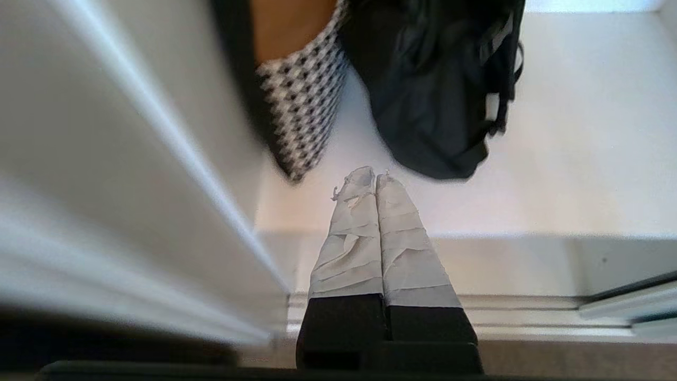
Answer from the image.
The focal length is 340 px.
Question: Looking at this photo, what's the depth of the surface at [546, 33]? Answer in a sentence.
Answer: The surface at [546, 33] is at a depth of 70.5 centimeters.

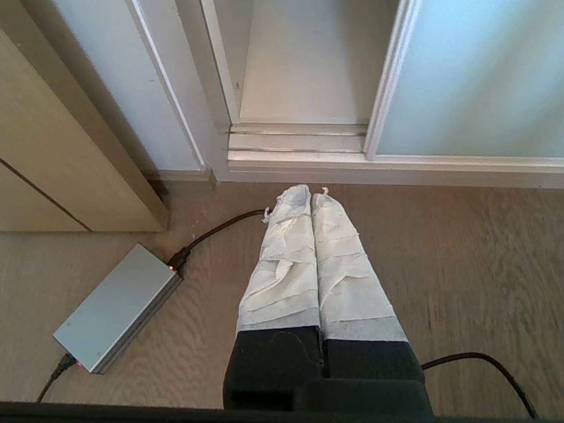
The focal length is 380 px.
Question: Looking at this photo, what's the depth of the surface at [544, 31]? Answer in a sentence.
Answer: The surface at [544, 31] is at a depth of 49.2 centimeters.

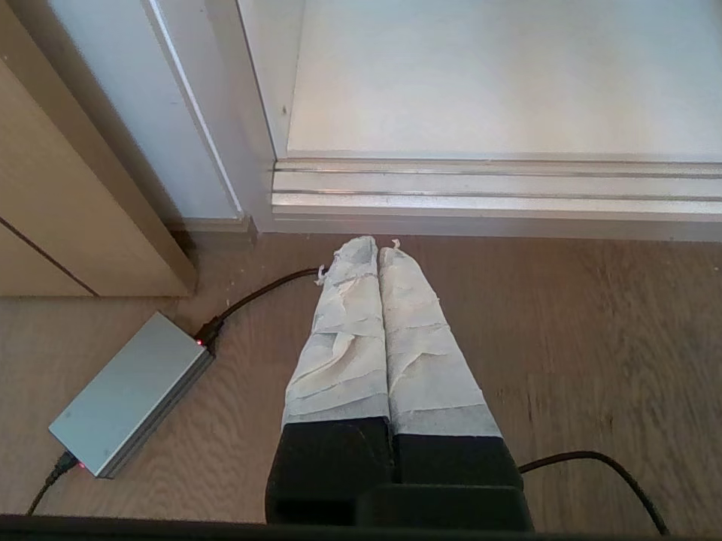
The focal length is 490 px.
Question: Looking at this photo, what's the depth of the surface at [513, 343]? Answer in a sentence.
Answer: The surface at [513, 343] is at a depth of 74.4 centimeters.

